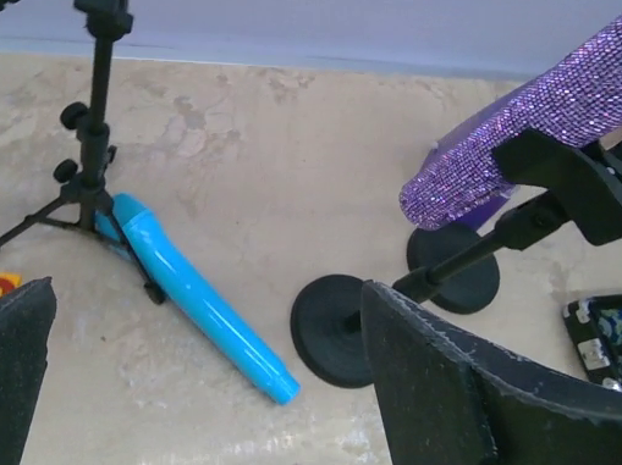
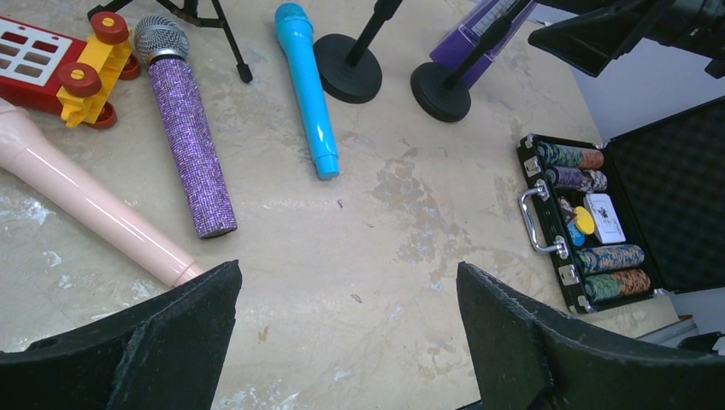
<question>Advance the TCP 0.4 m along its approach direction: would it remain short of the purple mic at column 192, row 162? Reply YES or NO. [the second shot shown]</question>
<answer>NO</answer>
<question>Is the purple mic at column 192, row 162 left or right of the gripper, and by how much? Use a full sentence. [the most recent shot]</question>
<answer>Laterally, the purple mic at column 192, row 162 lies away from the gripper tips by 0.156 m left.</answer>
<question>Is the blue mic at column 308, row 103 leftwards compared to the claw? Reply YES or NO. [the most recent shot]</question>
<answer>YES</answer>
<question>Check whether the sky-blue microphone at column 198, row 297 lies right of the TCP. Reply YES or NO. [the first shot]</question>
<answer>NO</answer>
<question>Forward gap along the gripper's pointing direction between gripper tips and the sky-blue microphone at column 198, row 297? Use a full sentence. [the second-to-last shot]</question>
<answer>The fingertips would draw even with the sky-blue microphone at column 198, row 297 after a forward move of 0.163 m.</answer>
